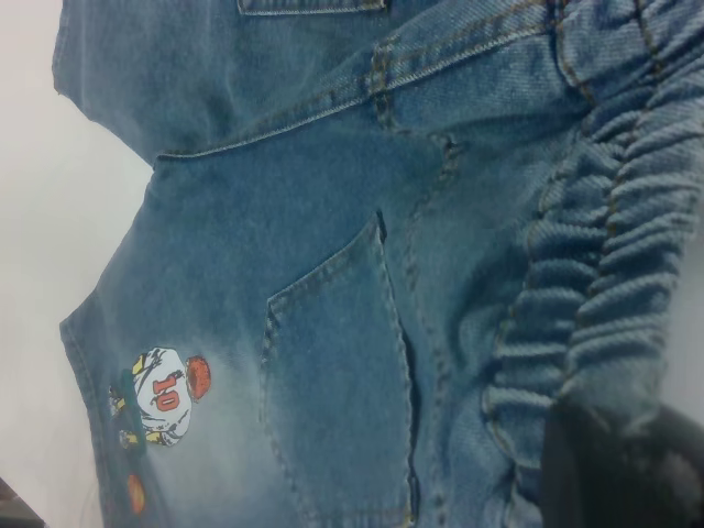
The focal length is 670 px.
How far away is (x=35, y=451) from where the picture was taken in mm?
658

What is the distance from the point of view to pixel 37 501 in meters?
0.665

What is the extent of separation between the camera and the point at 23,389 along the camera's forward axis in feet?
2.211

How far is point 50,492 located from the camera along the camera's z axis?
0.638m

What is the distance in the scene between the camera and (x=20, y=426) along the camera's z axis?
2.251 feet
